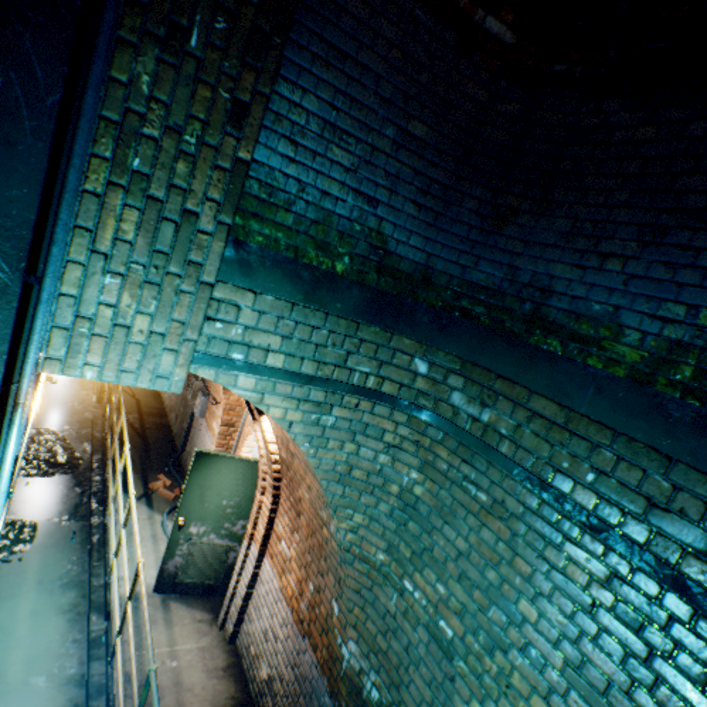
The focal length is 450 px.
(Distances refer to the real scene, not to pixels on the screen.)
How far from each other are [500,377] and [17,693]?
21.1 ft

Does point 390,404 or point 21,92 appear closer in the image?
point 21,92

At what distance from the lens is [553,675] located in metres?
2.44

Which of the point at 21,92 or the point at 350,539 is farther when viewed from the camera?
the point at 350,539

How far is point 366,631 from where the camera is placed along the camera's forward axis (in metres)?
3.64

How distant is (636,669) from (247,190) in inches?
124

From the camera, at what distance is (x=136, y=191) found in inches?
89.0

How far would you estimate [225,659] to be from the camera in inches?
209

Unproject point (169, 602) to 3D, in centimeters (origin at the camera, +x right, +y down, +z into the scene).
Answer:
(-241, 326, 579)

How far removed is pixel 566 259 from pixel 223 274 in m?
2.13

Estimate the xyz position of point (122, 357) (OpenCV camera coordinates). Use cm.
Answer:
(-128, 3, 247)

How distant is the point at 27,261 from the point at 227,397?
5.26 m

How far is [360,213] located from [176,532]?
4794 mm

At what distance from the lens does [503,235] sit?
322 centimetres

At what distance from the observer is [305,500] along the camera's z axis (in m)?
4.49

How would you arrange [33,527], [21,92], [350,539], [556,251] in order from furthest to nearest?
[33,527] > [350,539] > [556,251] > [21,92]

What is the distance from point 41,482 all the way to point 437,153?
942 centimetres

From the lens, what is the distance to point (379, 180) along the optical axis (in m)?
2.99

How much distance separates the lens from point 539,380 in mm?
2869

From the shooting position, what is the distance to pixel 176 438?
9.95m

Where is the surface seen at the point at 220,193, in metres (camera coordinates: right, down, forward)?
(-0.72, -0.86, 2.45)

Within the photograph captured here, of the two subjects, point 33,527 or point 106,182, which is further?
point 33,527

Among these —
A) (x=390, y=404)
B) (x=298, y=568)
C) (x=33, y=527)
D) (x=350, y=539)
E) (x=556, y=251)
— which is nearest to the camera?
(x=556, y=251)
